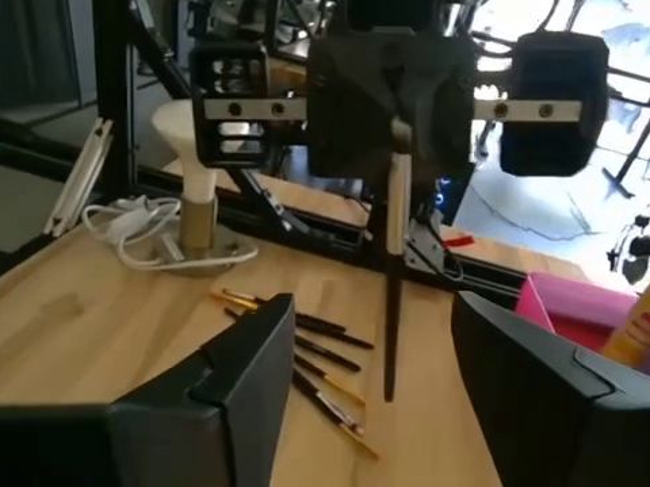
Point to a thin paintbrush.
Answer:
(392, 276)

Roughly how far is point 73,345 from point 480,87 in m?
0.381

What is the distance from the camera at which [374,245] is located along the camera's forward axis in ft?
1.874

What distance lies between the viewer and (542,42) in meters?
0.184

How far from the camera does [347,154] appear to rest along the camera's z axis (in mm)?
185

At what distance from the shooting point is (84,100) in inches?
125.79

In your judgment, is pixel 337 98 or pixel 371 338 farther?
pixel 371 338

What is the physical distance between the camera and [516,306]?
525 mm

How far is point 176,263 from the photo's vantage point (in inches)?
18.91

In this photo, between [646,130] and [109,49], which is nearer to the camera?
[109,49]

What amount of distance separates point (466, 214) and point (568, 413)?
2.808 meters

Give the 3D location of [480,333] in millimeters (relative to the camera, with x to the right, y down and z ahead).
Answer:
(32, 18, 89)

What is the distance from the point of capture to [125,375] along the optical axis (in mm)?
373

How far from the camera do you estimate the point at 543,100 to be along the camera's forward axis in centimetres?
18.9

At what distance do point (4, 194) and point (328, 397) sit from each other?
2.278m

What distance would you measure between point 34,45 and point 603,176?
14.553 feet

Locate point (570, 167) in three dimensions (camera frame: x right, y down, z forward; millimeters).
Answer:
(116, -36, 202)

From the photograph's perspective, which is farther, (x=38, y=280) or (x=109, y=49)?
(x=109, y=49)
